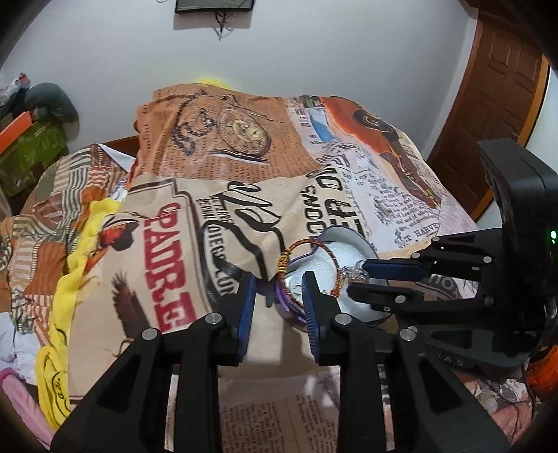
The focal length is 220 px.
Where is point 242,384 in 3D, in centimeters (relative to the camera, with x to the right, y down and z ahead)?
(-2.7, 11.5, 12.1)

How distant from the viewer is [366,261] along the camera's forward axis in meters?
0.170

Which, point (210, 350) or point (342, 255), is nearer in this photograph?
point (210, 350)

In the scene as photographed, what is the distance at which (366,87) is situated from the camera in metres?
1.208

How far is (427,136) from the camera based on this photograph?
165.9 cm

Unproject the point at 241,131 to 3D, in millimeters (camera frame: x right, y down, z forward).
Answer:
(-79, -196, 416)

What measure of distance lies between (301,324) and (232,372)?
2.78 inches

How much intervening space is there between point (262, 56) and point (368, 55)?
72.4cm

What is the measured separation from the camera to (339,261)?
7.36 inches

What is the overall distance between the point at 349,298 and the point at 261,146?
0.368 m

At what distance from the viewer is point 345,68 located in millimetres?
1079

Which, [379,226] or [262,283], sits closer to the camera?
[262,283]

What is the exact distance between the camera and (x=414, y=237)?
0.771 feet

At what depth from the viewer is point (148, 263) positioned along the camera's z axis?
15.9 cm

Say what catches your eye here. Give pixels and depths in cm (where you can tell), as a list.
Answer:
- bangle (314, 244)
- yellow cloth (63, 314)
- wooden door (495, 115)
- box (349, 233): 20.1 cm

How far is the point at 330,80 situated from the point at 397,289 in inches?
56.24

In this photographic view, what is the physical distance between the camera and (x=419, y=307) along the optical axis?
0.102 m
